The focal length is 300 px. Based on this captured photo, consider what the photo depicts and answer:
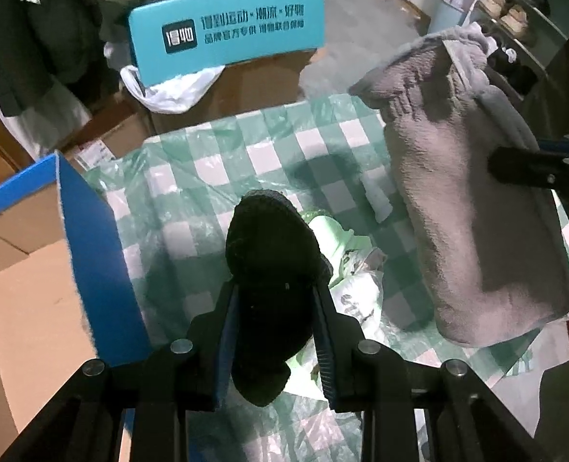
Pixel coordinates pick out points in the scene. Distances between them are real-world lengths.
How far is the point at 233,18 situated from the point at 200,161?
0.918 feet

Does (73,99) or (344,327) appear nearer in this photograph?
(344,327)

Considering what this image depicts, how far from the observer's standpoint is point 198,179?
291mm

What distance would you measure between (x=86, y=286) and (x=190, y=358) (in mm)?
120

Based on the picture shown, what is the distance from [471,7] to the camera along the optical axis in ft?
2.406

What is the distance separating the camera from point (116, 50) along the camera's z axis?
423mm

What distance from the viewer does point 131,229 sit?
0.875 feet

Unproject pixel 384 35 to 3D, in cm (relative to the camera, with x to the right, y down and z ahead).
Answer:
(47.4, -89.3, 109.2)

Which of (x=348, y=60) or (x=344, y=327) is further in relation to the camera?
(x=348, y=60)

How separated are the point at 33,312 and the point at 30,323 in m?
0.013

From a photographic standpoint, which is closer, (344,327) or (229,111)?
(344,327)

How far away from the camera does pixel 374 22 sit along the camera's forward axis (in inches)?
44.64

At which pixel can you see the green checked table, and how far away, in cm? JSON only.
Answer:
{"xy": [226, 159], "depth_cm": 30.6}

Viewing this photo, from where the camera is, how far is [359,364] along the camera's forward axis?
7.6cm

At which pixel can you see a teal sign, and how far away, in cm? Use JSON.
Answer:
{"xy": [226, 28], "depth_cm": 39.0}

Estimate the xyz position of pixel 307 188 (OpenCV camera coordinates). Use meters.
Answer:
(0.025, -0.046, 0.316)

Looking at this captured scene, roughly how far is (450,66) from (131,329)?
26.6cm

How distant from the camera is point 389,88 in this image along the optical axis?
0.434 ft

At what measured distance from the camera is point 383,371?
2.72 inches
